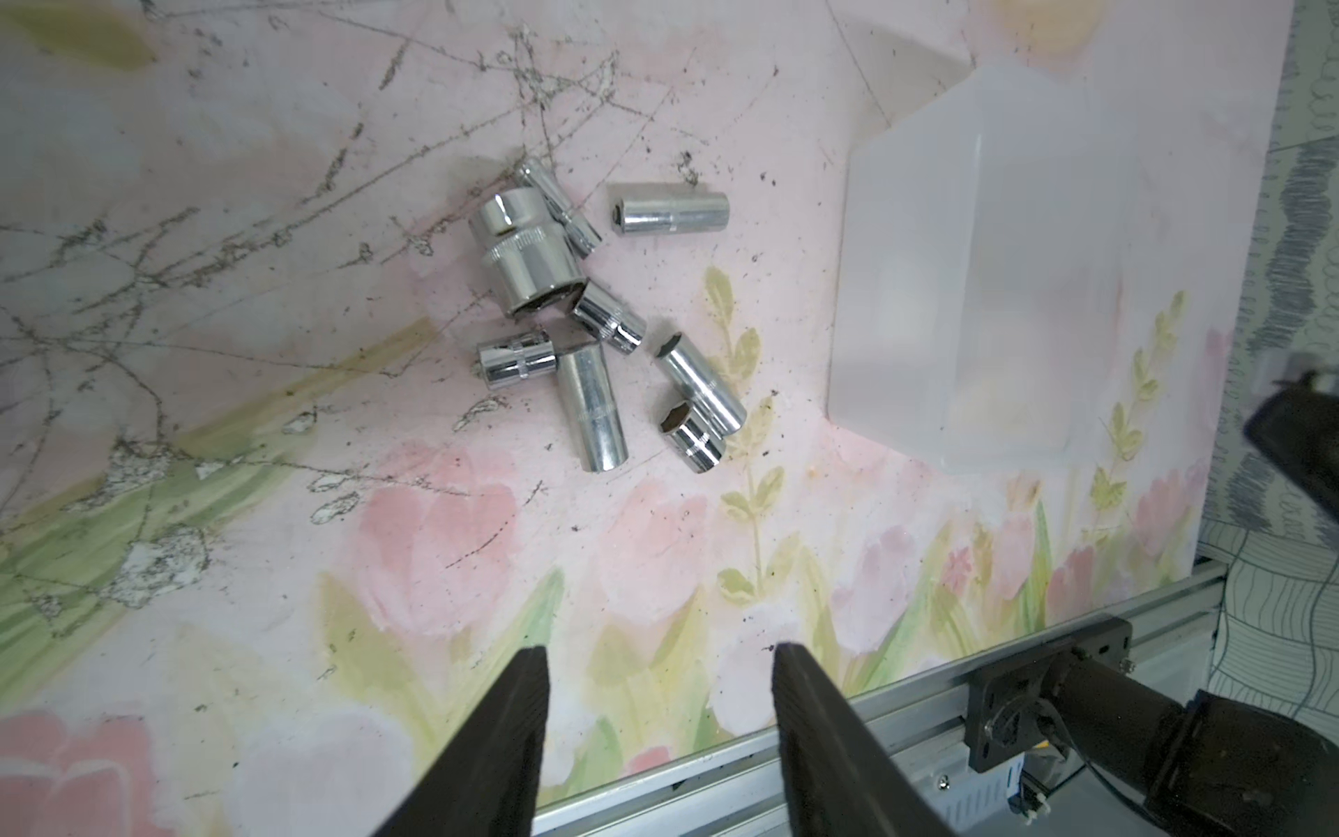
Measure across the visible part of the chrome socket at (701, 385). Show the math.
Actual span ≈ 5.0 cm
Endpoints: (665, 342), (739, 430)
Apparent span = sqrt((739 - 665)^2 + (430 - 342)^2) = 115 px
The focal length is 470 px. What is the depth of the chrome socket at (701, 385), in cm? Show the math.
Depth = focal length * actual span / apparent span = 470 * 5.0 / 115 = 20.4 cm
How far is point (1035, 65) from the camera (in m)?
0.282
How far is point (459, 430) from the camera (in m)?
0.178
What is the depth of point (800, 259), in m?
0.231
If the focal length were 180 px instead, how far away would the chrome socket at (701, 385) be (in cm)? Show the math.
Depth = focal length * actual span / apparent span = 180 * 5.0 / 115 = 7.8 cm
